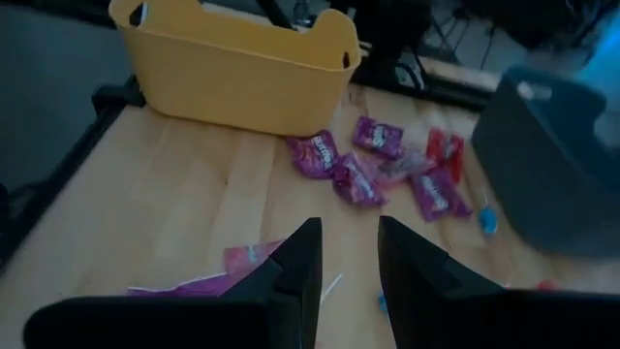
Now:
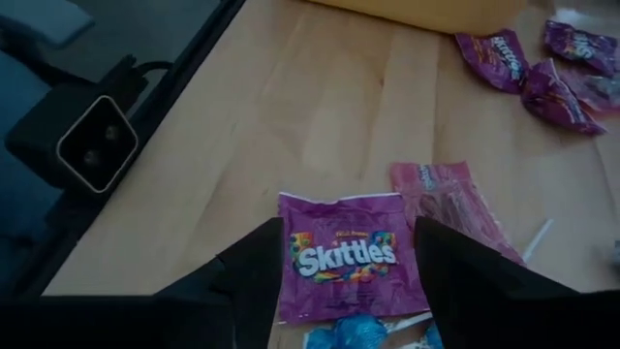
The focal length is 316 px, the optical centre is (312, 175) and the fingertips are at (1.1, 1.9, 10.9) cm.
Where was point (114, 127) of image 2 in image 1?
out of view
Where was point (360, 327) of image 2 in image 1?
out of view
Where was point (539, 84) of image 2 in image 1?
[340, 172]
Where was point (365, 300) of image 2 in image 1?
out of view
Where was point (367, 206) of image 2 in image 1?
[201, 287]
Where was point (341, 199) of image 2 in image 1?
[180, 284]
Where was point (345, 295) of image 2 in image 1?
out of view
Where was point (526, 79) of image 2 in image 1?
[335, 167]
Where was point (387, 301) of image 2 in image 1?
out of view
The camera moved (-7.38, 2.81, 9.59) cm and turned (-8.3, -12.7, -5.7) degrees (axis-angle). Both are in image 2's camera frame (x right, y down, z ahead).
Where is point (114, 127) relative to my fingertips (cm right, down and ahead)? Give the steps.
Same point in image 1: out of view, so can't triangulate
Estimated depth ≈ 17.6 cm
Right of the camera ≈ -11.2 cm
Down from the camera ≈ -2.7 cm
From the fingertips = (right, down, depth) − fingertips = (-11.2, -2.7, 17.6) − (1.1, 1.9, 10.9) = (-12.3, -4.6, 6.7) cm
If I closed now, would that point be between the fingertips? no
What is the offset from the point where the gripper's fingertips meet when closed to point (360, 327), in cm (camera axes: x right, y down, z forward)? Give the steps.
Same point in image 1: out of view, so can't triangulate
Estimated depth ≈ 15.4 cm
Right of the camera = (x − centre x) × depth / focal length = (360 − 312) × 15.4 / 316 = 2.3 cm
Down from the camera = (y − centre y) × depth / focal length = (327 − 175) × 15.4 / 316 = 7.4 cm
From the fingertips = (right, down, depth) − fingertips = (2.3, 7.4, 15.4) − (1.1, 1.9, 10.9) = (1.2, 5.5, 4.5) cm
If I closed now, would that point be between the fingertips? no
